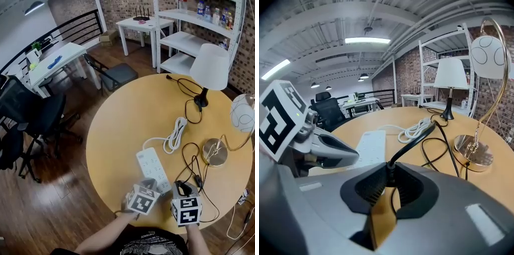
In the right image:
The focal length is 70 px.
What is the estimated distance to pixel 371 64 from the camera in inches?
137.11

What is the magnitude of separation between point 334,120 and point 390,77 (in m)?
3.37

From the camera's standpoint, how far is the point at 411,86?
2.41 meters

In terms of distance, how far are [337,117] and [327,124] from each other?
0.26 m

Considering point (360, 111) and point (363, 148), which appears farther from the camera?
point (360, 111)

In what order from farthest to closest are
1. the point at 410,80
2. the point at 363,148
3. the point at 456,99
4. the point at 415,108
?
the point at 410,80 → the point at 456,99 → the point at 415,108 → the point at 363,148

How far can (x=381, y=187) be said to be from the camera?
8.7cm

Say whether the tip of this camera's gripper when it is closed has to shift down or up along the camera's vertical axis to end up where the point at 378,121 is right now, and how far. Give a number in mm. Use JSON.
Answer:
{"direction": "up", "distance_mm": 87}

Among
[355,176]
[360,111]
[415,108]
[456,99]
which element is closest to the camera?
[355,176]

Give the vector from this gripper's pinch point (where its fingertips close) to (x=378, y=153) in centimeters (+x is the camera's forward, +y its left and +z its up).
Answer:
(8.6, 2.3, -1.6)

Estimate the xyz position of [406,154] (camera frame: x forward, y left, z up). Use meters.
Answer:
(0.210, -0.060, -0.079)

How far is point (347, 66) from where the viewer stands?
3091 mm

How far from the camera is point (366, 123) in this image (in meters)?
0.46

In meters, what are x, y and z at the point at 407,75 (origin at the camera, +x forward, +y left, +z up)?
(2.380, -0.756, 1.933)

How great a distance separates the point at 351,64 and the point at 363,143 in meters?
4.79

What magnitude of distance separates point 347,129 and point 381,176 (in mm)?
396

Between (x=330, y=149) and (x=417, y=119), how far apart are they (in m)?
0.43

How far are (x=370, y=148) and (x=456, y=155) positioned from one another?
25.4 cm

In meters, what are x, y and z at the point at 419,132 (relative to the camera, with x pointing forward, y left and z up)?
(0.280, -0.131, -0.019)

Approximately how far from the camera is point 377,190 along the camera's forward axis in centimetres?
8.0

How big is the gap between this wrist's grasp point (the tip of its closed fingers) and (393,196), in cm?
8.4

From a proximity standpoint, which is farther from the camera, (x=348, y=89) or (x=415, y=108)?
(x=348, y=89)

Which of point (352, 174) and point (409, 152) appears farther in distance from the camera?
point (409, 152)

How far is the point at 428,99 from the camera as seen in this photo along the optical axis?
1.79 meters

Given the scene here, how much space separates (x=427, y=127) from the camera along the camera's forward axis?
1.058 feet

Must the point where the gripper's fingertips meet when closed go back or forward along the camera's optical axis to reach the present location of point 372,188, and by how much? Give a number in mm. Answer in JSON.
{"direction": "back", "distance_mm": 35}

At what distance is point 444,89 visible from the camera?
1417 millimetres
